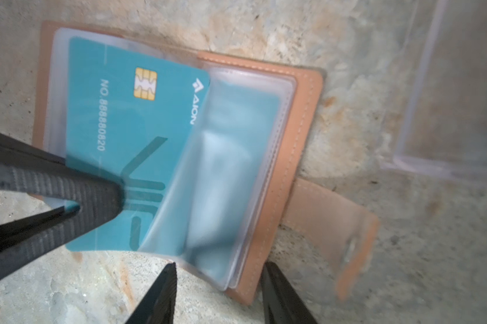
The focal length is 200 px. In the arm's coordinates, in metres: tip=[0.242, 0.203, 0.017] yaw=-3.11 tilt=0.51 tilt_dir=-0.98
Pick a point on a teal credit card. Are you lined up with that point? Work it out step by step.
Teal credit card: pixel (136, 96)
Spot straight below the gripper: (225, 262)
Gap right in the image ≈ -0.032 m
Gap up in the image ≈ 0.076 m
Image right, in the arm's axes = (cos(yaw), sin(yaw)) = (cos(-3.11), sin(-3.11)) = (-1.000, -0.032)
Image up, in the arm's axes = (-sin(yaw), cos(yaw)) = (0.032, -1.000)
Move = gap right · image right + gap up · image up = -0.032 · (-1.000, -0.032) + 0.076 · (0.032, -1.000) = (0.034, -0.075) m
Target = tip + move = (0.242, 0.203) + (0.034, -0.075) = (0.276, 0.128) m
Distance to move = √(0.034² + (-0.075)²) = 0.082 m
Lined up (within 0.02 m)? 0.082 ≥ 0.02, so no
